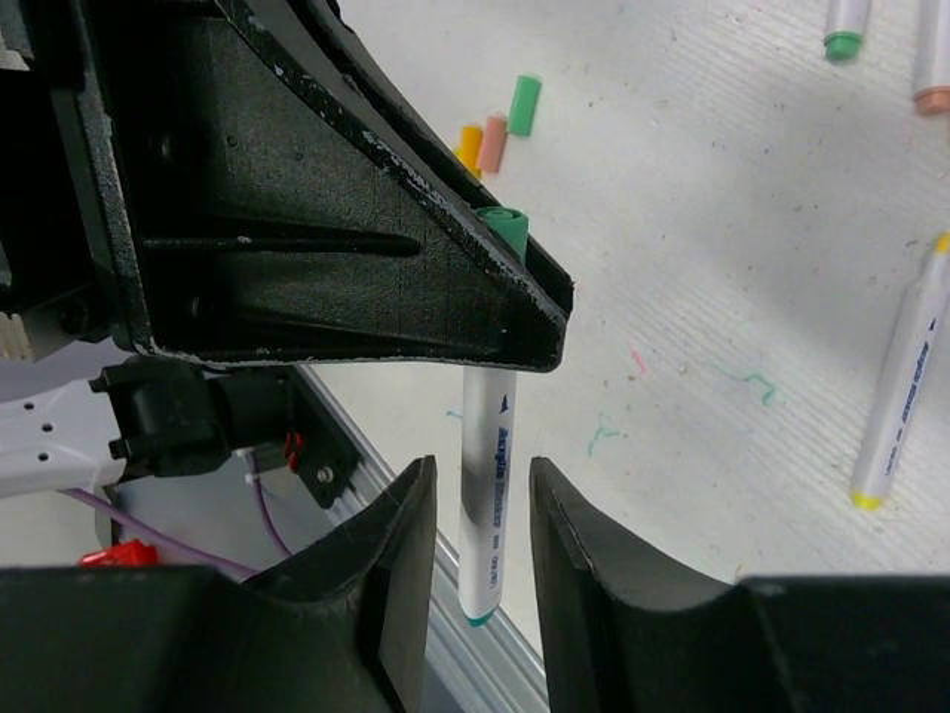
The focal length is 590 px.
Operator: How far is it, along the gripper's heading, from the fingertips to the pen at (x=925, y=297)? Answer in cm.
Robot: 8.2cm
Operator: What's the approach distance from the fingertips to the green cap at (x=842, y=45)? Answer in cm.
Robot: 15.6cm
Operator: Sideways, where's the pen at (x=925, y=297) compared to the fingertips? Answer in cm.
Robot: Right by 17.1cm
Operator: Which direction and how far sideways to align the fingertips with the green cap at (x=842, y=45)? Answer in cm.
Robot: Right by 13.9cm
